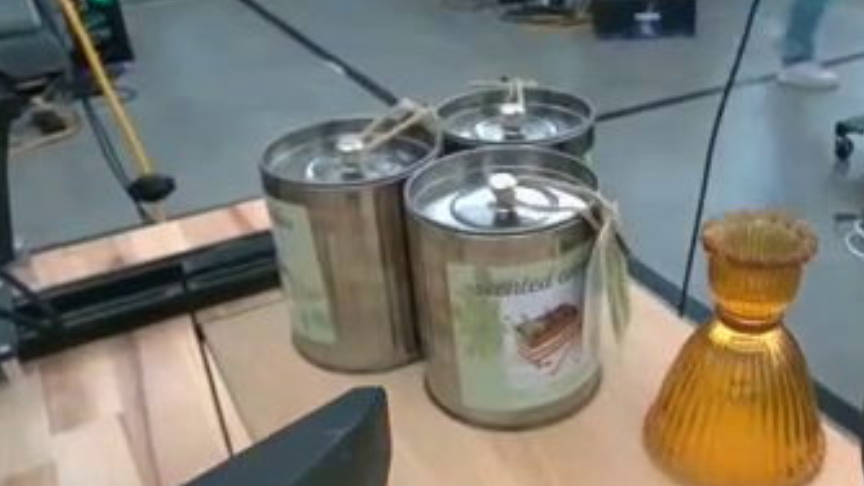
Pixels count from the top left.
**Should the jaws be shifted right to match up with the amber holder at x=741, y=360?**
Yes

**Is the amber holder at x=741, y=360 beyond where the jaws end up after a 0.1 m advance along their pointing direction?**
Yes

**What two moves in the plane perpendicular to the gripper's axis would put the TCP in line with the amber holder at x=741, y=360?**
Right 0.057 m, down 0.078 m

